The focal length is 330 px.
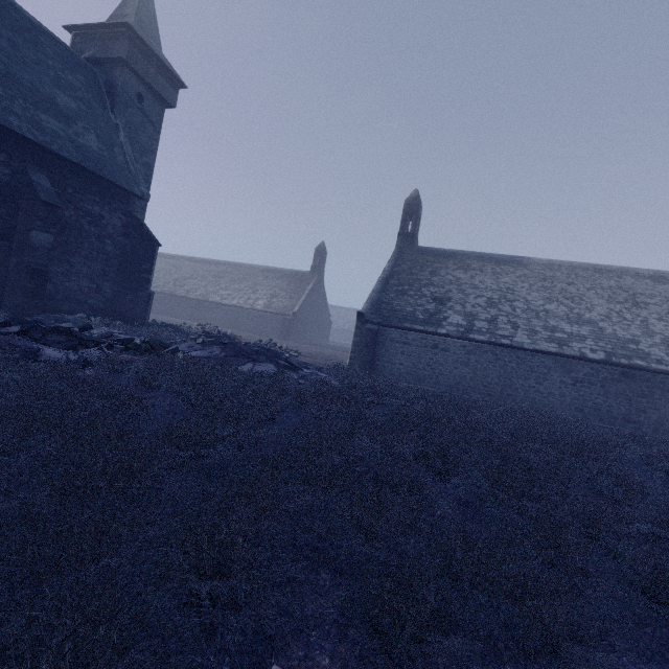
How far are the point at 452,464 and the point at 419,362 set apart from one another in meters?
12.9

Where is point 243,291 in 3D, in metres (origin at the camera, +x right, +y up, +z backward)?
(-11.36, 5.39, -41.53)

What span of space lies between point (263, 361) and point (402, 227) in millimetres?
16361

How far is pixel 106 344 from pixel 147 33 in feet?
66.4

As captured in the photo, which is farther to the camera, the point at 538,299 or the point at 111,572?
the point at 538,299

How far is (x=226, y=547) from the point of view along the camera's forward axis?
2.44 meters

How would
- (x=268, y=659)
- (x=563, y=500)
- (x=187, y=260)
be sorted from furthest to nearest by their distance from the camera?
1. (x=187, y=260)
2. (x=563, y=500)
3. (x=268, y=659)

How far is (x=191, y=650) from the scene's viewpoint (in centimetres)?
173

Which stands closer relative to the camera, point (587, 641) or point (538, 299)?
point (587, 641)

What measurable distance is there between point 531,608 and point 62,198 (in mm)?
18903

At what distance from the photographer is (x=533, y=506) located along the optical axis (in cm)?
393

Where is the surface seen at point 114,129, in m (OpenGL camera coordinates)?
(-11.43, 10.67, -17.38)

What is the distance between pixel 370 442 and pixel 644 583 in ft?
11.0

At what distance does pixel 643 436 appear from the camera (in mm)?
10156

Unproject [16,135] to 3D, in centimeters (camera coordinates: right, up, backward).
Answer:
(-1159, 725, -1218)

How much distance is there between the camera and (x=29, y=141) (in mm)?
12445

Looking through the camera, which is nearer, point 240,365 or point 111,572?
point 111,572

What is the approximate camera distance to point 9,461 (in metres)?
3.12

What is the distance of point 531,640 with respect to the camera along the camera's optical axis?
222cm

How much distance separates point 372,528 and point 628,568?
2477mm

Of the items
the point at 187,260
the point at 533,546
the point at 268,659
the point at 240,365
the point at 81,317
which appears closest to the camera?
the point at 268,659

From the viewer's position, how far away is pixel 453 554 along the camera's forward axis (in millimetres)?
2666

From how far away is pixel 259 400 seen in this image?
21.4 feet
